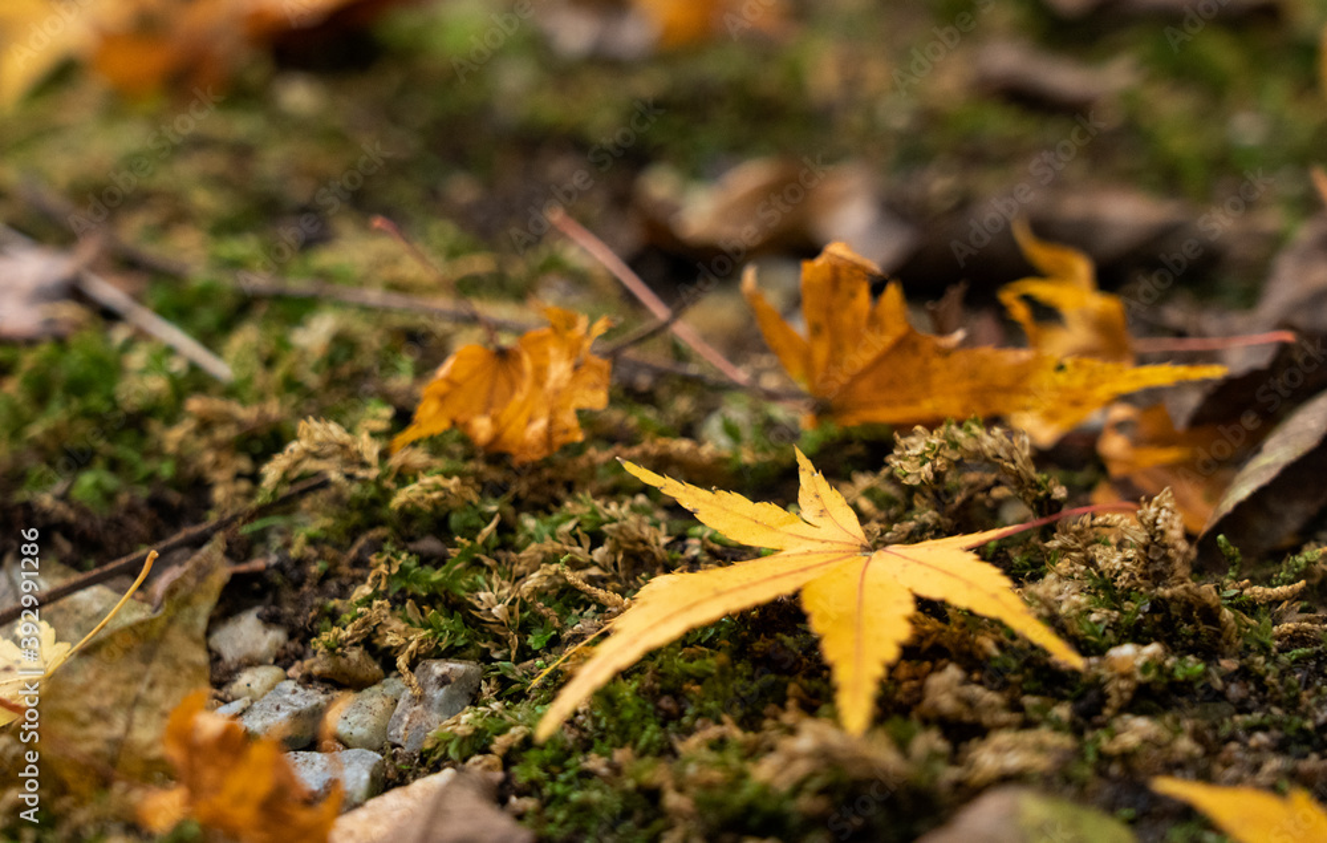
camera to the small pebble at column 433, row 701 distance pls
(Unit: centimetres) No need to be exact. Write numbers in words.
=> thirteen centimetres
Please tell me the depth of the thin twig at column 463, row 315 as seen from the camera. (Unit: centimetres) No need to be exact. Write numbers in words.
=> eighteen centimetres
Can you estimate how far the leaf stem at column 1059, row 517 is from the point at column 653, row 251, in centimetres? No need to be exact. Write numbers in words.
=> twelve centimetres
